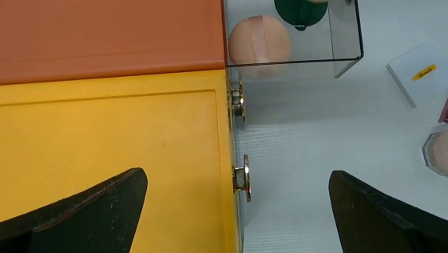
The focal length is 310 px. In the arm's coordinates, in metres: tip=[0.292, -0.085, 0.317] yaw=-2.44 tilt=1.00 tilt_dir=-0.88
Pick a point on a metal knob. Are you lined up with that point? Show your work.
Metal knob: at (240, 175)
Spot straight below the gripper: (238, 175)
Error right in the image ≈ 0.001 m
Error up in the image ≈ 0.000 m
Image right, in the arm's axes = (cos(yaw), sin(yaw)) = (cos(-2.44), sin(-2.44)) = (-0.764, -0.645)
Image up, in the arm's axes = (-sin(yaw), cos(yaw)) = (0.645, -0.764)
Move = error right × image right + error up × image up = 0.001 × (-0.764, -0.645) + 0.000 × (0.645, -0.764) = (-0.001, -0.001) m
New position = tip + move = (0.292, -0.085) + (-0.001, -0.001) = (0.291, -0.086) m
Distance to move = √((-0.001)² + (-0.001)²) = 0.001 m
Lined up (within 0.02 m)? 0.001 < 0.02, so yes
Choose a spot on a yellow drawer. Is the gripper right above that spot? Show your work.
Yellow drawer: at (69, 135)
Spot straight below the gripper: (238, 175)
Error right in the image ≈ -0.124 m
Error up in the image ≈ 0.027 m
Image right, in the arm's axes = (cos(yaw), sin(yaw)) = (cos(-2.44), sin(-2.44)) = (-0.764, -0.645)
Image up, in the arm's axes = (-sin(yaw), cos(yaw)) = (0.645, -0.764)
Move = error right × image right + error up × image up = -0.124 × (-0.764, -0.645) + 0.027 × (0.645, -0.764) = (0.112, 0.059) m
New position = tip + move = (0.292, -0.085) + (0.112, 0.059) = (0.404, -0.026) m
Distance to move = √(0.112² + 0.059²) = 0.127 m
Lined up (within 0.02 m)? 0.127 ≥ 0.02, so no
